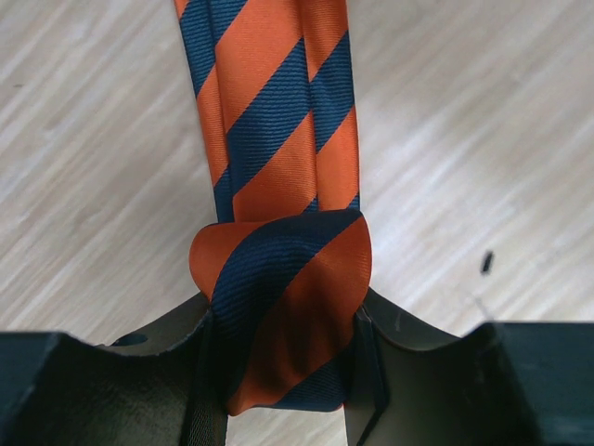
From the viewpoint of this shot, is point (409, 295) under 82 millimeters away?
no
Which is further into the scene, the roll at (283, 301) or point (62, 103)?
point (62, 103)
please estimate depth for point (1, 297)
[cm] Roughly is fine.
16 centimeters
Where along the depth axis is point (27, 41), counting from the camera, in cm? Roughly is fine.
14 centimeters
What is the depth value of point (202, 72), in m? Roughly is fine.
0.14 meters
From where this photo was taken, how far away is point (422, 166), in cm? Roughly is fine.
15 centimeters
